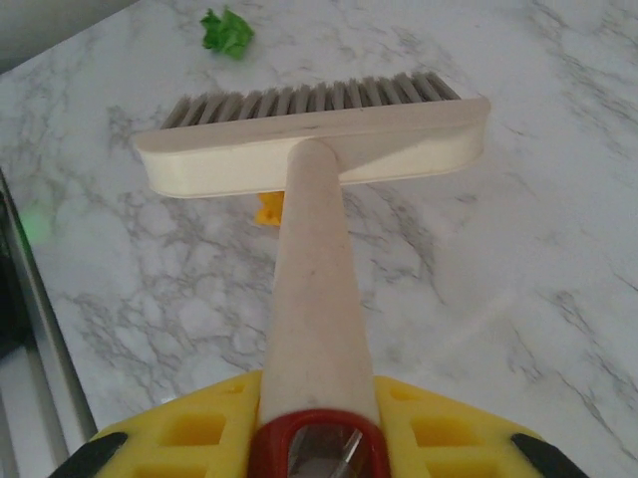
Input: camera to the point at column 562, row 16 distance pls
Report lengths in cm.
Output: Approx. 34.0 centimetres
Input: what depth is the point at column 67, row 397 at
Report lengths in cm.
Output: Approx. 24.6 centimetres
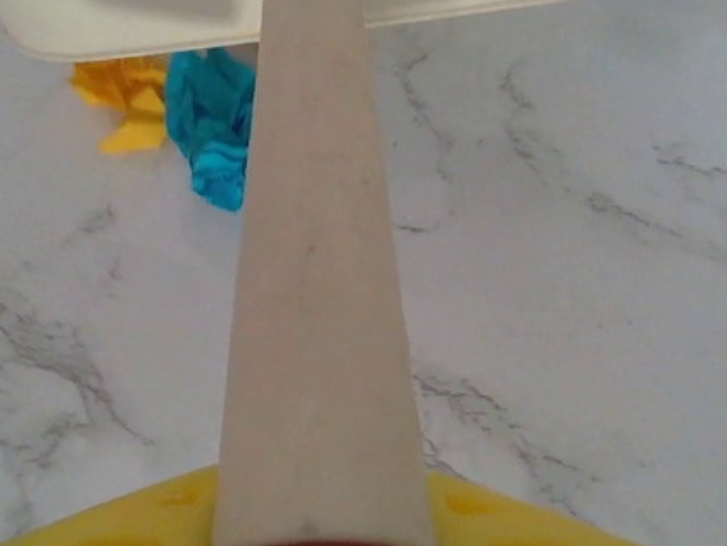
Input: camera to the point at column 332, row 158 distance pls
Report lengths in cm.
Output: Approx. 9.7 centimetres
Input: what depth is the point at column 563, row 384 at
Report lengths in cm.
Output: Approx. 21.0 centimetres
